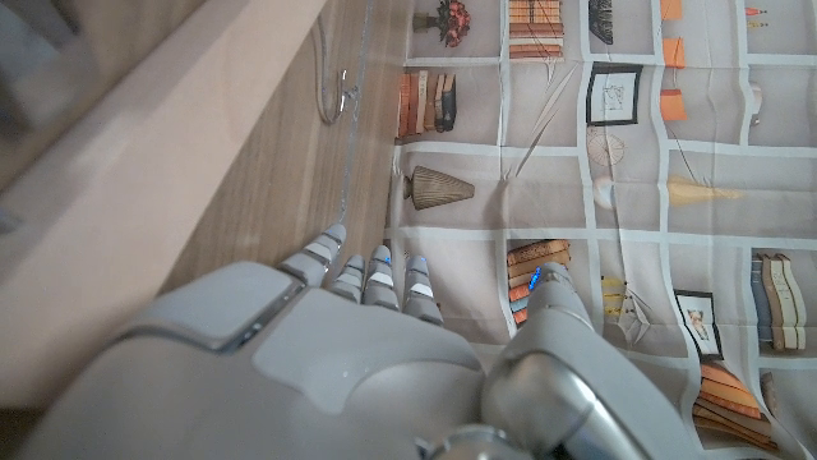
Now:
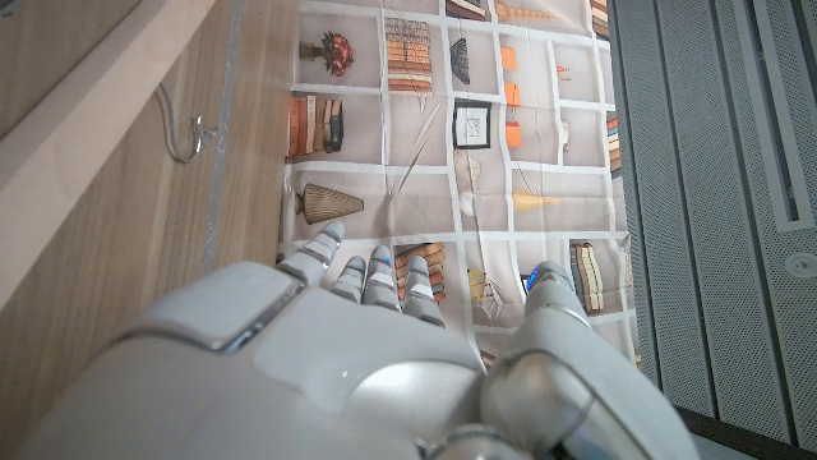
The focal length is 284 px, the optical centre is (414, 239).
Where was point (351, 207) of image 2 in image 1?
[461, 193]
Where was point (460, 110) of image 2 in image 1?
[598, 77]
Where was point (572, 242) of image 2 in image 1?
[756, 251]
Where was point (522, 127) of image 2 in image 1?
[687, 95]
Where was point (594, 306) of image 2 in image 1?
[789, 343]
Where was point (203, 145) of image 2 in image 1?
[344, 106]
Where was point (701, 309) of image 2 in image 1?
out of view
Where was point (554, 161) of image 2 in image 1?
[735, 140]
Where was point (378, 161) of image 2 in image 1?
[493, 141]
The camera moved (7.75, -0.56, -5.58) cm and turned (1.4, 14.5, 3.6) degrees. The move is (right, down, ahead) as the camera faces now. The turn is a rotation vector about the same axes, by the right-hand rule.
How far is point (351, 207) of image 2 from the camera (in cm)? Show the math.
Same point in image 1: (461, 193)
Lens distortion: small
Without the rotation = (461, 193) rotated by (-1.4, -14.5, -3.6) degrees = (386, 200)
Shift in x = 386 − 351 = 35 px
Pixels from centre = 386 − 414 = -28 px
Depth = (focal length × move right − pixels from centre × move ahead) / shift = (284 × 7.75 − (-28) × (-5.58)) / 35 = (2201 − 156.24) / 35 = 2044.76 / 35 = 58.4 cm
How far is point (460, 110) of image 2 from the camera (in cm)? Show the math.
Same point in image 1: (598, 77)
Lens distortion: small, but non-square pixels can throw off triangulation
Depth by eye ≈ 67.6 cm
